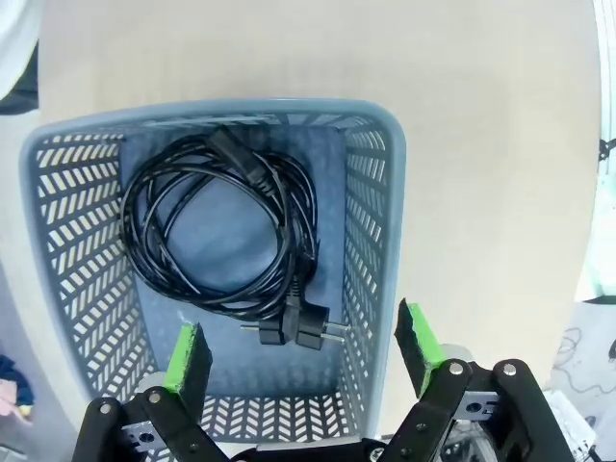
[INFO] the point at (72, 372) or the point at (580, 99) in front: the point at (72, 372)
[INFO] the point at (169, 241) or the point at (105, 405) in front: the point at (105, 405)
[INFO] the point at (204, 420) z distance from camera: 32.3 centimetres
[INFO] camera range to the point at (450, 208): 30.8 centimetres
[INFO] camera range to the point at (414, 132): 28.5 centimetres
[INFO] distance from the point at (72, 372) to the point at (204, 420): 16.4 centimetres
